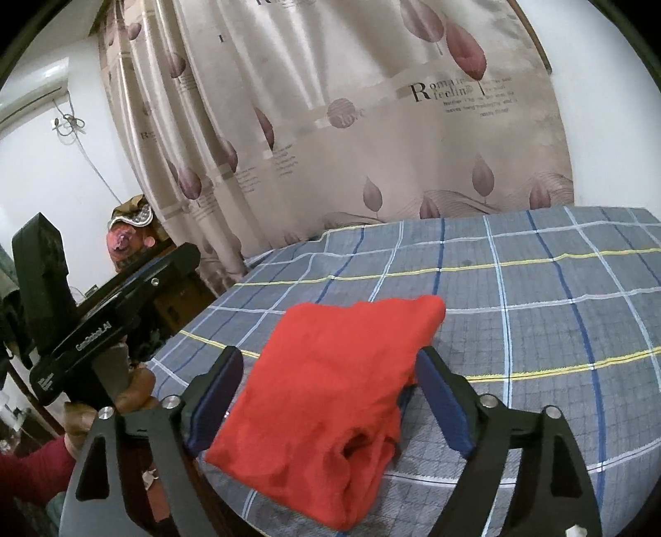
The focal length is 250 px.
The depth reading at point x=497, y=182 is 43.8 cm.
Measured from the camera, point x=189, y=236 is 104.1 cm away.
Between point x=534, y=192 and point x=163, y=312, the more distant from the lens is point x=163, y=312.
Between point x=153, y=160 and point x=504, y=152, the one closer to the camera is point x=504, y=152.
